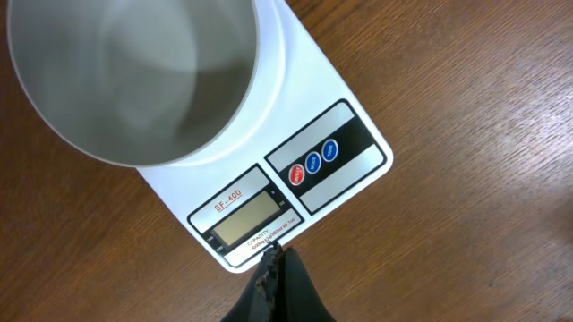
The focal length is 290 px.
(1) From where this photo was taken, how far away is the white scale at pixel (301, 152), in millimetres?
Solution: roughly 201 millimetres
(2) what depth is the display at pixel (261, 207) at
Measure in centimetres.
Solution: roughly 21.1 centimetres
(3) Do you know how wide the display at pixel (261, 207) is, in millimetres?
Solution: roughly 17 millimetres
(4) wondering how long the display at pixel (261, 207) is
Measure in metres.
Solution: roughly 0.050 metres
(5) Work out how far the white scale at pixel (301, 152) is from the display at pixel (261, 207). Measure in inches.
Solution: roughly 1.9 inches
